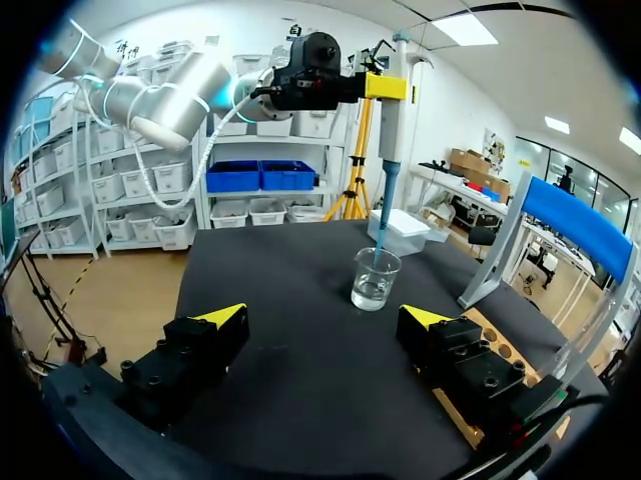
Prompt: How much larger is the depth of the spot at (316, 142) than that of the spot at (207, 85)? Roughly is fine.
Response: It's 131 cm deeper.

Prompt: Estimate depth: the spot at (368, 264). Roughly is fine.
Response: Roughly 31 cm from the viewpoint.

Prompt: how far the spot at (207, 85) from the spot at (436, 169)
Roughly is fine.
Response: They're about 235 cm apart.

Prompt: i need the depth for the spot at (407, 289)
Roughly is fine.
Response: Depth: 36 cm.

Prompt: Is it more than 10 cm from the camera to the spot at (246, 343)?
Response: yes

